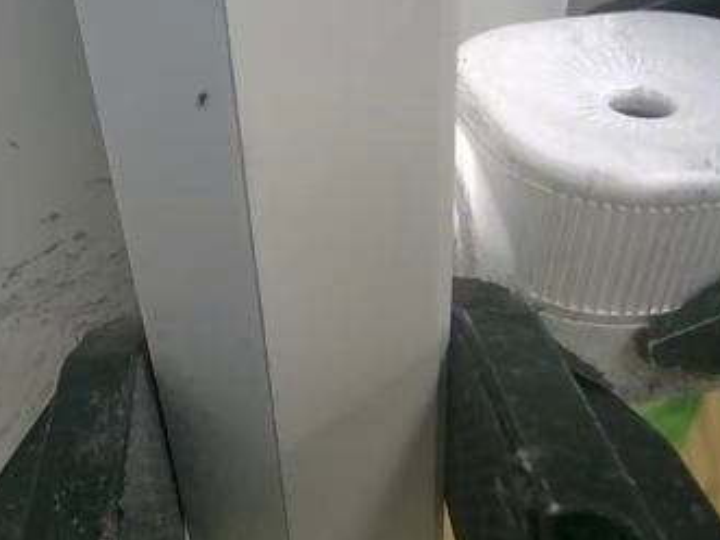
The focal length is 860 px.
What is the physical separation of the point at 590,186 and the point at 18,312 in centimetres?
7.7

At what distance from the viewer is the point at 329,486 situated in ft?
0.269

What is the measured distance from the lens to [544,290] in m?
0.121

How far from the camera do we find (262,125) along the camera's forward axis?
62 millimetres

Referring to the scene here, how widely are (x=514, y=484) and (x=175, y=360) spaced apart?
0.031m

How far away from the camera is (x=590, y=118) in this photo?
4.73 inches

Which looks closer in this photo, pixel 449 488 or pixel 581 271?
pixel 449 488

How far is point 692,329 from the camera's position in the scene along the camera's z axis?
0.119 m

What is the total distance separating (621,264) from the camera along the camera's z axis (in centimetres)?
11.7

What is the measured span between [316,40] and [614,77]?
0.080 meters

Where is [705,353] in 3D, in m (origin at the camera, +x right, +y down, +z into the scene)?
(0.046, 0.011, 0.122)

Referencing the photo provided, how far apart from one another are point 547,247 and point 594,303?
0.035 feet

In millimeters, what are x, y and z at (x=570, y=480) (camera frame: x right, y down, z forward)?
(15, 15, 66)

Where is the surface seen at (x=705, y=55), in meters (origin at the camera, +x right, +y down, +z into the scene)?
(0.053, -0.033, 0.140)

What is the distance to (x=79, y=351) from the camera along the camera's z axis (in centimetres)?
8.3

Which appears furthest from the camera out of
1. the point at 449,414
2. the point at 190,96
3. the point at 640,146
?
the point at 640,146

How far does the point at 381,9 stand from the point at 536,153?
0.177 ft

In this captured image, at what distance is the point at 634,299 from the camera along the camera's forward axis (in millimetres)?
120

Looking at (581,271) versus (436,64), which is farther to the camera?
(581,271)

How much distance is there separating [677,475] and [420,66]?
37mm

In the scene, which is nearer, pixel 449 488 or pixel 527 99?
pixel 449 488

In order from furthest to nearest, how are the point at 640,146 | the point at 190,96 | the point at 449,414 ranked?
the point at 640,146 → the point at 449,414 → the point at 190,96

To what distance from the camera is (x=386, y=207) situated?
7.1cm
